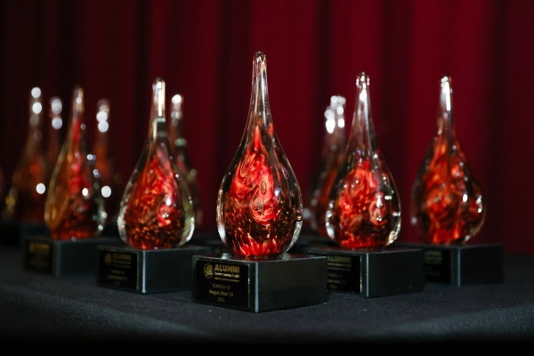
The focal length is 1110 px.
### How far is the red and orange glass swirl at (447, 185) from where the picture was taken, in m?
The depth is 1.166 meters.

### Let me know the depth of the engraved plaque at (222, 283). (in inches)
I'd estimate 38.2 inches.

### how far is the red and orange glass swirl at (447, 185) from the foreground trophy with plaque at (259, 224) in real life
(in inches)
Estimated: 11.1 inches.

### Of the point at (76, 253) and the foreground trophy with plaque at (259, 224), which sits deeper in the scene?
Probably the point at (76, 253).

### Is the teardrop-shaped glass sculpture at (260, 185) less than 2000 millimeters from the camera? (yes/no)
yes

